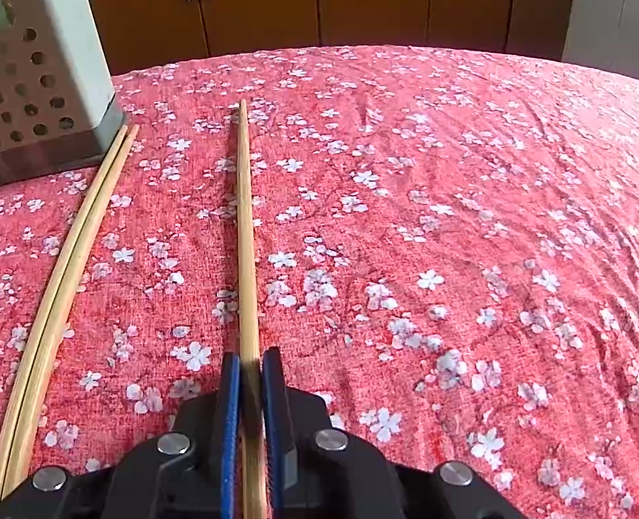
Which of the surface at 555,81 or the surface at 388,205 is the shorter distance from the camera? The surface at 388,205.
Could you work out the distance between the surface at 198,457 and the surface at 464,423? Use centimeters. Around 8.3 cm.
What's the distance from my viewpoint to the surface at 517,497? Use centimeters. Around 9.7 cm.
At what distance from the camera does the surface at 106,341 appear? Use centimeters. Around 12.9 cm.
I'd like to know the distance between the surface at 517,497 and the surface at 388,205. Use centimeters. Around 12.9 cm.
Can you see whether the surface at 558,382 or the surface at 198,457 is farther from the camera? The surface at 558,382.
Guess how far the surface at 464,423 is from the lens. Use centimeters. Around 11.4 cm.
